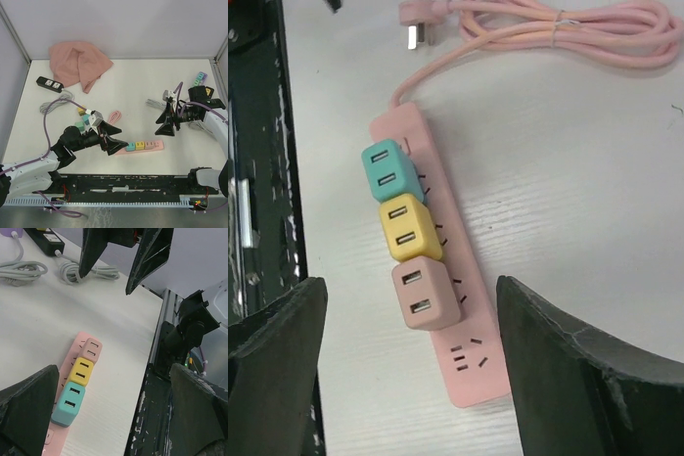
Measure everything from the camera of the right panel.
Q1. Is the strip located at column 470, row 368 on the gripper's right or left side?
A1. Right.

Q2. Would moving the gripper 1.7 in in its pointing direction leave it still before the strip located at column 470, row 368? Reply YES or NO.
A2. NO.

